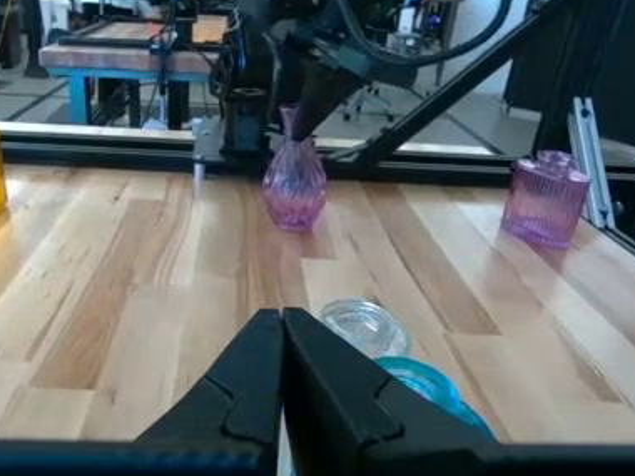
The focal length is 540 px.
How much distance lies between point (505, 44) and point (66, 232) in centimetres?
49.7

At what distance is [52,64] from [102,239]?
1.350 m

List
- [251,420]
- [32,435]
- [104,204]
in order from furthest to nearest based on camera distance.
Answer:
[104,204] > [32,435] > [251,420]

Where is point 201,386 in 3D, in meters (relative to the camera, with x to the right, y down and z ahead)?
(-0.015, 0.019, 0.069)

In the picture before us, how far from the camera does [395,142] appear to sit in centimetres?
65.5

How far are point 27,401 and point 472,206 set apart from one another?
493mm

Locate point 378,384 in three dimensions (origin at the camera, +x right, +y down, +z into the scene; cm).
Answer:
(0.8, 2.0, 7.4)

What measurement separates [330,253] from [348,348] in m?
0.398

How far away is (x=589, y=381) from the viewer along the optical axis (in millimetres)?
364

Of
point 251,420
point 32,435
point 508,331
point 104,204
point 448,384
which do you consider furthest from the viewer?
point 104,204

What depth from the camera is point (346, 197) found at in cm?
60.8

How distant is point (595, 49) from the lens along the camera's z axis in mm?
619

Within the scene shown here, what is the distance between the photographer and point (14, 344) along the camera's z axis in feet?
1.041

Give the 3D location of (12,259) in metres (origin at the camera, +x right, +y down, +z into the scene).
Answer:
(-0.248, 0.018, 0.409)

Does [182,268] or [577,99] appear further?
[577,99]

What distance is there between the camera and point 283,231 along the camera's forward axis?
1.686 feet

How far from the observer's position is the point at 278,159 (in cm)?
51.2

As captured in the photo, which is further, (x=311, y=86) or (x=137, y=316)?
(x=311, y=86)

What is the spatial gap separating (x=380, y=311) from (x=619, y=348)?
9.11 inches

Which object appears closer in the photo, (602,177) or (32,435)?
(32,435)

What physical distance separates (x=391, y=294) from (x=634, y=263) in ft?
0.830

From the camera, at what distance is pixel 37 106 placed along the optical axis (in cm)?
388.0

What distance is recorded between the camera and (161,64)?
1542 millimetres
